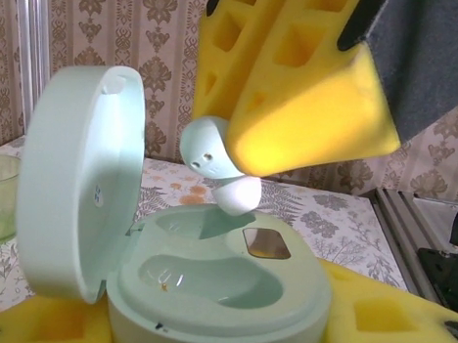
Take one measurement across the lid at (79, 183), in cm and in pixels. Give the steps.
Real size ≈ 3.6 cm
Edges: (62, 296), (97, 66)
Size in pixels = √((97 - 62)² + (296 - 66)²) = 233 px
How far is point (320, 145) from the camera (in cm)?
8.7
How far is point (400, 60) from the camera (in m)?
0.077
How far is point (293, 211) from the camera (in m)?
0.628
